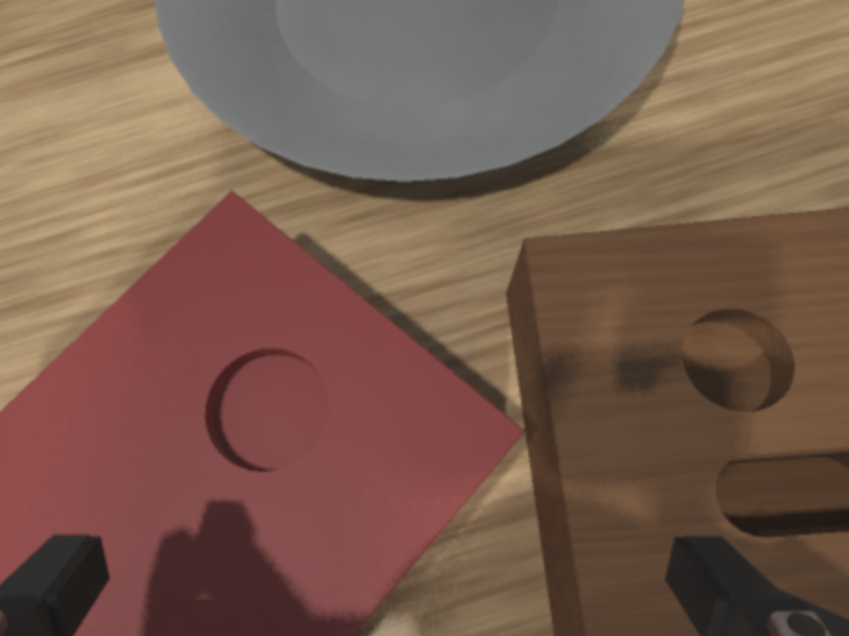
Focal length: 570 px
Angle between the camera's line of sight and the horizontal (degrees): 70
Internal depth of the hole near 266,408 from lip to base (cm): 0.7
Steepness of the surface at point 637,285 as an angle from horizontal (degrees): 0
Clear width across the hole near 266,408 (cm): 3.4
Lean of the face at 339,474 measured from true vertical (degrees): 90
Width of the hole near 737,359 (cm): 2.9
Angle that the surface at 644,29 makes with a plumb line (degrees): 66
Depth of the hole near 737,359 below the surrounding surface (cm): 1.1
